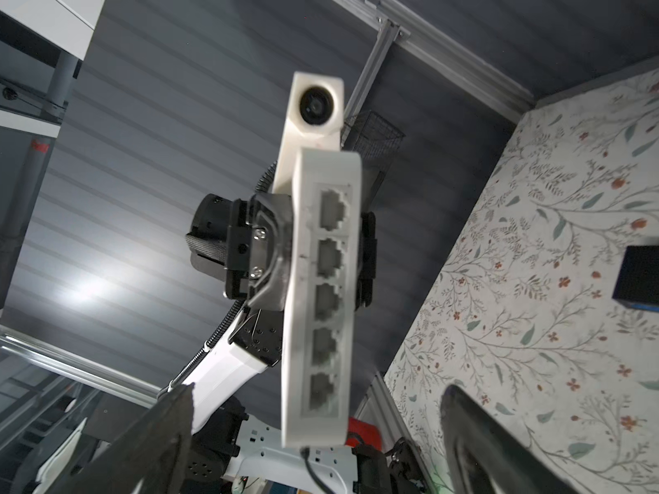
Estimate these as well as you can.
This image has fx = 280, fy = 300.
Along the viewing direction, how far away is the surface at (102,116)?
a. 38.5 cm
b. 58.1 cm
b
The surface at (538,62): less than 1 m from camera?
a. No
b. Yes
b
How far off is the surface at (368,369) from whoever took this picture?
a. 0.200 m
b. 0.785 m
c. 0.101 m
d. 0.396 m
b
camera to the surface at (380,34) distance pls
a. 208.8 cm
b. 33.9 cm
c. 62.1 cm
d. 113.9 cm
c
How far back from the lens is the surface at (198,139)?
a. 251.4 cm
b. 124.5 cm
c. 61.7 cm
c
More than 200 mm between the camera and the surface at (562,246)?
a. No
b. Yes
b
